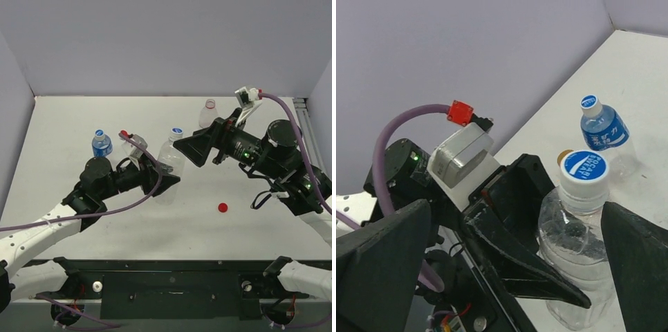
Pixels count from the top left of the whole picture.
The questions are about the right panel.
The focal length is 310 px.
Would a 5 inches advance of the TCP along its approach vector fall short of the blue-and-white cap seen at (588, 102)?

Yes

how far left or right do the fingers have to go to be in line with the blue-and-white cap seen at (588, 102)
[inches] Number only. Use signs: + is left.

-4.4

